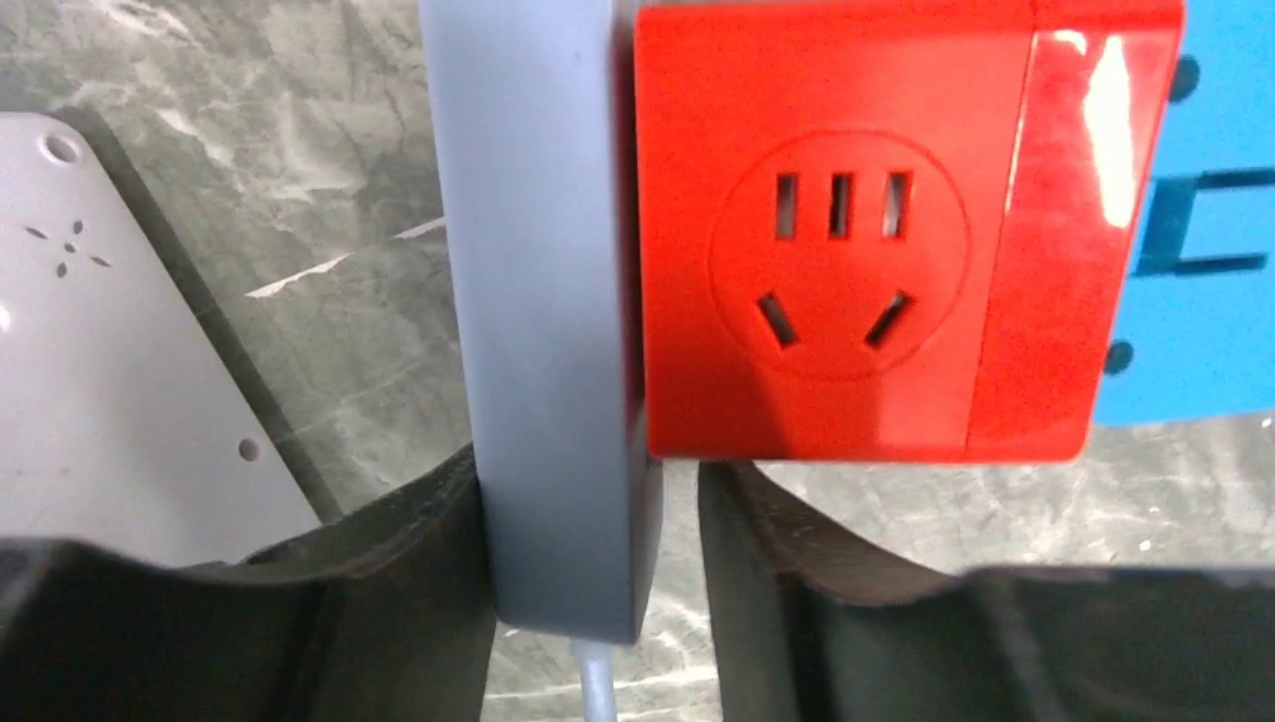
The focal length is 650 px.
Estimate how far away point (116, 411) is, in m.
0.128
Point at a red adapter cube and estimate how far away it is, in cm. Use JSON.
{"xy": [896, 146], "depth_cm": 7.4}
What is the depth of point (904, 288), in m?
0.080
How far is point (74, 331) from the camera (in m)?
0.125
